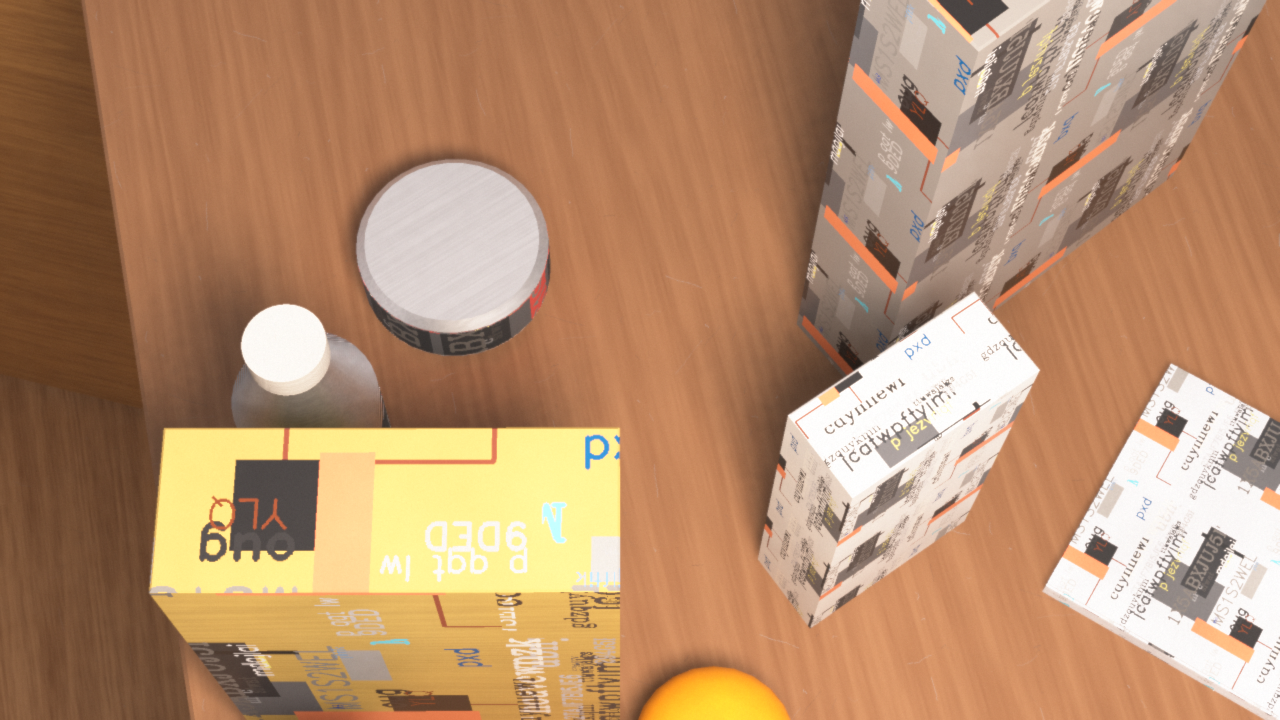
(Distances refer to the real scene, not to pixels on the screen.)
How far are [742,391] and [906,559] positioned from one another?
10.5 centimetres

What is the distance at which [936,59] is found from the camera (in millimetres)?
661

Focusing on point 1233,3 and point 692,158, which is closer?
point 1233,3

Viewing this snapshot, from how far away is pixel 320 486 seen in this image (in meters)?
0.69

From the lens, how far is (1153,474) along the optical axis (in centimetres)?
89.4

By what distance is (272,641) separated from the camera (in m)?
0.73

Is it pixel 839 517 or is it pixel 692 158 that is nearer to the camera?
pixel 839 517

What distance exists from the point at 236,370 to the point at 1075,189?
0.38 metres

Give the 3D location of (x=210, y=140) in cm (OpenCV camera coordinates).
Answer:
(-20.1, -10.3, 96.4)

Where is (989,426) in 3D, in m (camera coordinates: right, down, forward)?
(0.129, 0.025, 0.760)

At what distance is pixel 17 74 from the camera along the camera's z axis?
1.32 m

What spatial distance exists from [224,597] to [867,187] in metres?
0.28

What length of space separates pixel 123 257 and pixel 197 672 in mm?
199

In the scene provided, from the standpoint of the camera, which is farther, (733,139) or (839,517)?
(733,139)

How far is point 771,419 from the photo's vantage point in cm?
91.3

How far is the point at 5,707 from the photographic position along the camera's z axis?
181.4 cm

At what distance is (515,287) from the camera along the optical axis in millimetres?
898
